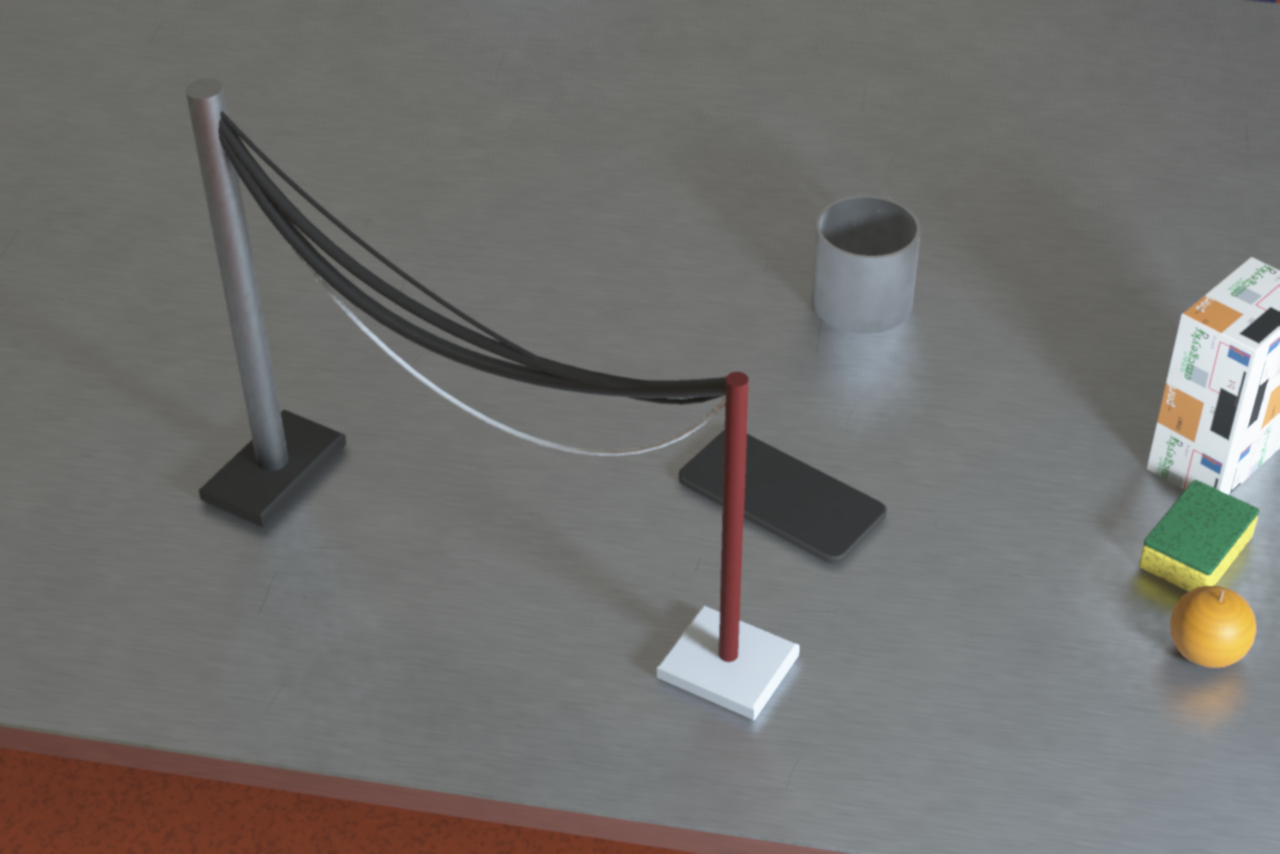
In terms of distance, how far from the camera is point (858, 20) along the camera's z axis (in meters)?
2.15

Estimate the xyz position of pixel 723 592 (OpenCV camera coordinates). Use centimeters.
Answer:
(5.9, 11.8, 141.4)

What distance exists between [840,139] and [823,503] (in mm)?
527

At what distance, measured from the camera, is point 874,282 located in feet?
5.65

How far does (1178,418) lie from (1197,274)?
0.29 meters

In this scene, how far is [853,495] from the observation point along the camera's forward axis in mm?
1599

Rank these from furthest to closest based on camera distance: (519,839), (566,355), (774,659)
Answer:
(519,839) > (566,355) > (774,659)

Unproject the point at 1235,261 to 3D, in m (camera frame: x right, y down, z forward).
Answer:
(0.549, -0.153, 1.833)

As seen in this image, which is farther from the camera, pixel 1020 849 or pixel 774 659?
pixel 774 659

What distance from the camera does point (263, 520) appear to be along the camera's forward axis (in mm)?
1584

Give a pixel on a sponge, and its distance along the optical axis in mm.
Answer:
(1198, 537), 1529 mm

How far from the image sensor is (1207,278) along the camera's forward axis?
1814 mm

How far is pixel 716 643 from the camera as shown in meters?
1.48

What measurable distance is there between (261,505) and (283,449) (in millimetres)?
52

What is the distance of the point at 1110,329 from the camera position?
1762 mm

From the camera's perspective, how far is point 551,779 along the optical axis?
1403mm

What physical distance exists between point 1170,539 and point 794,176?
586mm

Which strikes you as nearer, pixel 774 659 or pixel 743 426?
pixel 743 426
